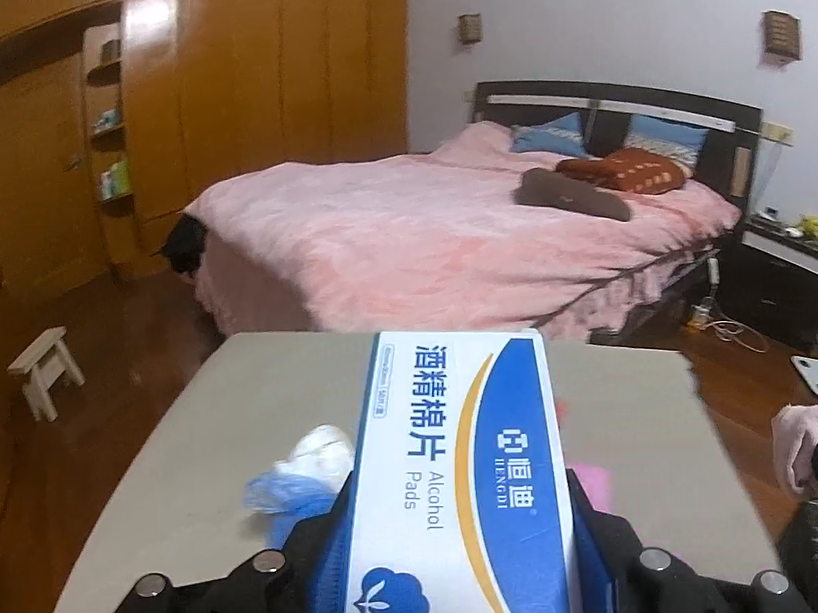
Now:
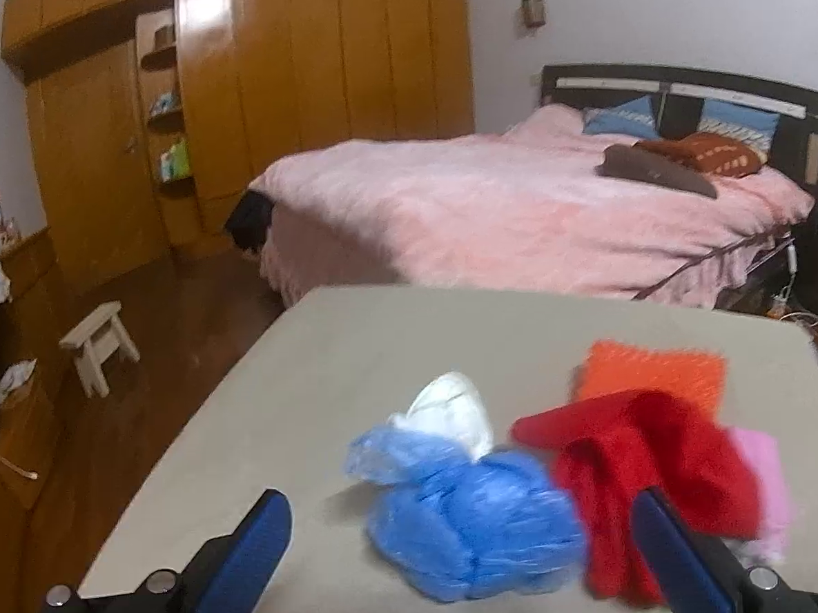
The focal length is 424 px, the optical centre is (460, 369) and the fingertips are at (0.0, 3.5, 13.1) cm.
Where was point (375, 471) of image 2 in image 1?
[264, 504]
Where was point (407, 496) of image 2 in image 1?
[288, 521]
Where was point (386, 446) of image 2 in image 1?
[270, 487]
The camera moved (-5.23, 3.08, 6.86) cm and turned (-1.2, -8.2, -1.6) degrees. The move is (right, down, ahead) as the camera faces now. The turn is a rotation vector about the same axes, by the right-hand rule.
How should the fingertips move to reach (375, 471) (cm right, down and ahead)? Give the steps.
Match in image 1: (264, 504)
Lens distortion: too large to triangulate
Depth by eye ≈ 18.3 cm
Right of the camera ≈ -3.8 cm
Down from the camera ≈ 4.6 cm
Offset = (right, down, depth) − fingertips = (-3.8, 4.6, 18.3) − (0.0, 3.5, 13.1) = (-3.8, 1.1, 5.2) cm
Would closing now pinch that exact spot? no
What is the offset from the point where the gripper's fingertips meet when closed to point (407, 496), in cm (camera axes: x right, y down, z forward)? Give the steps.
Match in image 1: (288, 521)
Lens distortion: too large to triangulate
Depth by eye ≈ 18.5 cm
Right of the camera ≈ -2.4 cm
Down from the camera ≈ 5.8 cm
Offset = (right, down, depth) − fingertips = (-2.4, 5.8, 18.5) − (0.0, 3.5, 13.1) = (-2.4, 2.3, 5.4) cm
Would closing now pinch that exact spot? no
